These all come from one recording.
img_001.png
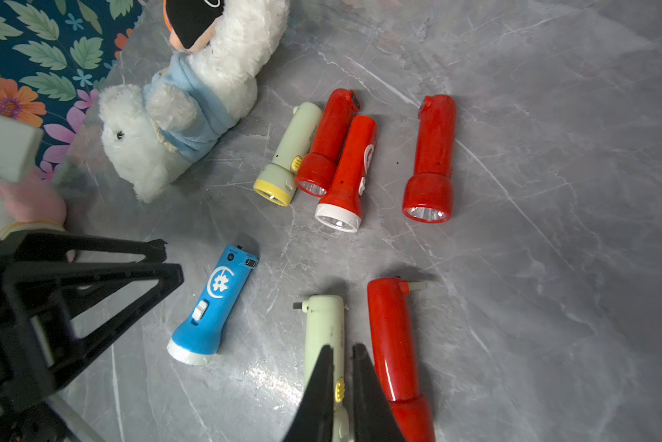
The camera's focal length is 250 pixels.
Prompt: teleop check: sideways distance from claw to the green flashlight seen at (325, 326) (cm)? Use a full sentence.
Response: Lining my fingers up with the green flashlight seen at (325, 326) takes a sideways move of 1.1 cm left.

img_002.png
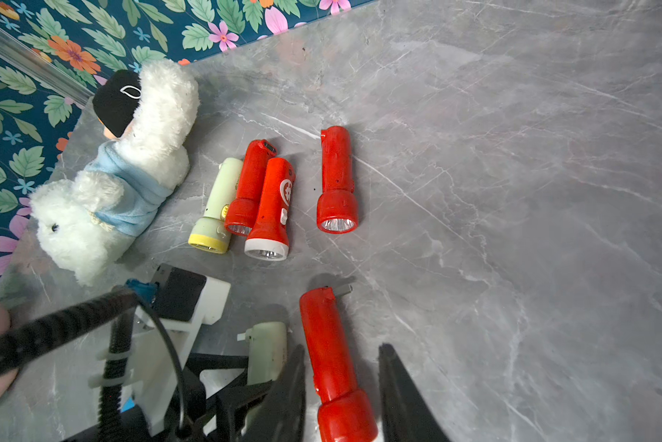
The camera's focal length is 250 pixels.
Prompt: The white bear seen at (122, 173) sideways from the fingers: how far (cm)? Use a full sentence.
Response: The sideways correction needed to align the end effector with the white bear seen at (122, 173) is 27.9 cm left.

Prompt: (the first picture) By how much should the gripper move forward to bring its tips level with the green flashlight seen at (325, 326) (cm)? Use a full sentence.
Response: Measured along the approach axis, the fingertips are short of the green flashlight seen at (325, 326) by 9.9 cm.

